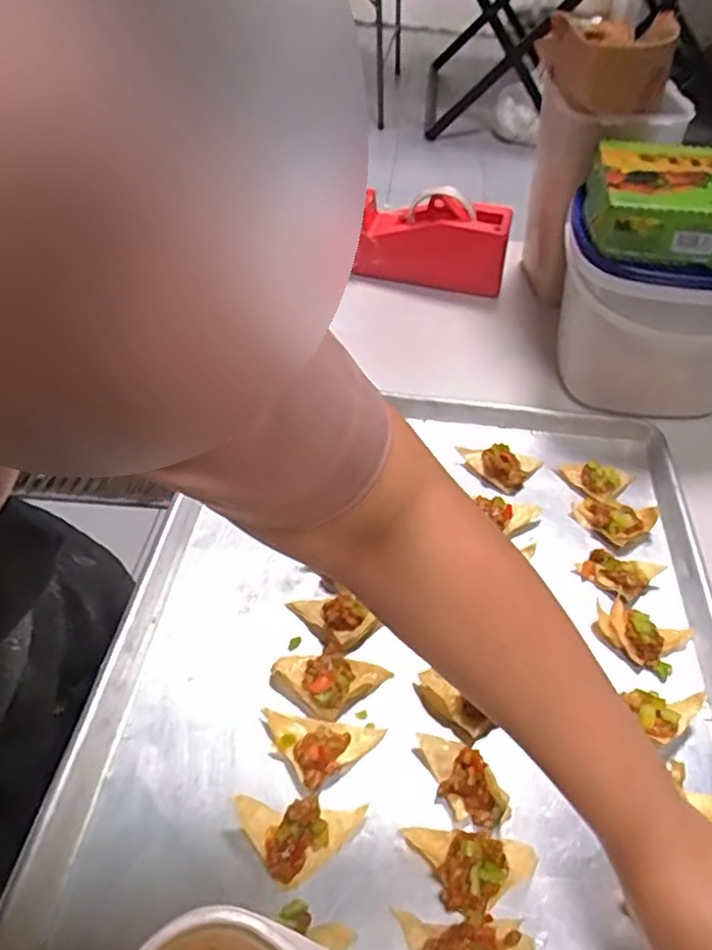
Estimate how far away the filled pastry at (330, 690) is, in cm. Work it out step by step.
Endpoints: (273, 665), (372, 693)
Physical size ≈ 7.4 cm
Size in pixels = sqrt((372 - 273)^2 + (693 - 665)^2) = 103 px
Focal length ≈ 660 px
Distance from the camera = focal length * physical size / size in pixels = 660 * 7.4 / 103 = 47.4 cm
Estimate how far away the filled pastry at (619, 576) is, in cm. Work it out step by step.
Endpoints: (575, 571), (664, 568)
Physical size ≈ 7.8 cm
Size in pixels = sqrt((664 - 575)^2 + (571 - 568)^2) = 89 px
Distance from the camera = focal length * physical size / size in pixels = 660 * 7.8 / 89 = 57.8 cm
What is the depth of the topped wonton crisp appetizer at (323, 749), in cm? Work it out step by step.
Endpoints: (261, 716), (385, 734)
Physical size ≈ 8.4 cm
Size in pixels = sqrt((385 - 261)^2 + (734 - 716)^2) = 125 px
Distance from the camera = focal length * physical size / size in pixels = 660 * 8.4 / 125 = 44.4 cm
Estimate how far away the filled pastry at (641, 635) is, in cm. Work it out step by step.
Endpoints: (598, 606), (685, 647)
Physical size ≈ 7.8 cm
Size in pixels = sqrt((685 - 598)^2 + (647 - 606)^2) = 96 px
Distance from the camera = focal length * physical size / size in pixels = 660 * 7.8 / 96 = 53.6 cm
